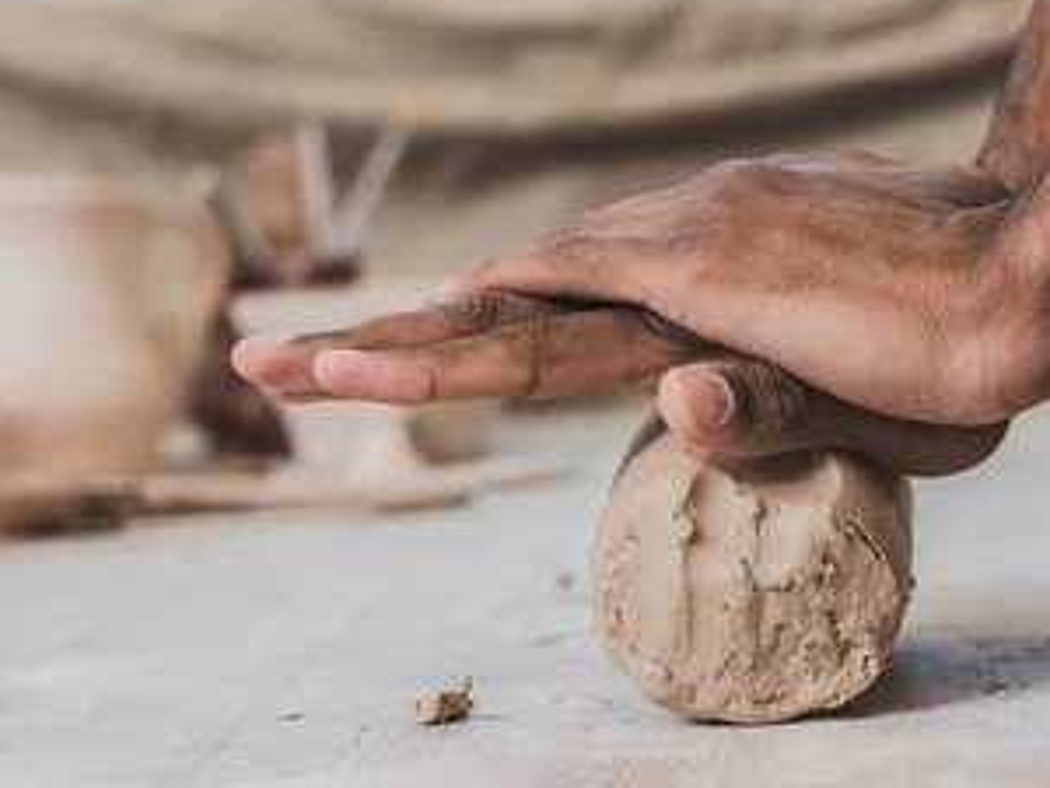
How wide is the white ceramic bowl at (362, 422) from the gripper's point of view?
0.12 m
